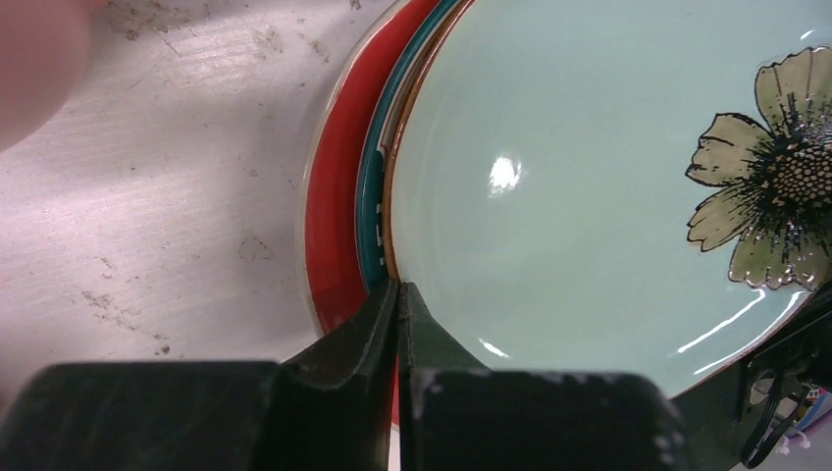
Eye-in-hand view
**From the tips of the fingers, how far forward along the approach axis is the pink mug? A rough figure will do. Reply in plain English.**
4 cm in the pointing direction.

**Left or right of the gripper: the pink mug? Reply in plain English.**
My answer: left.

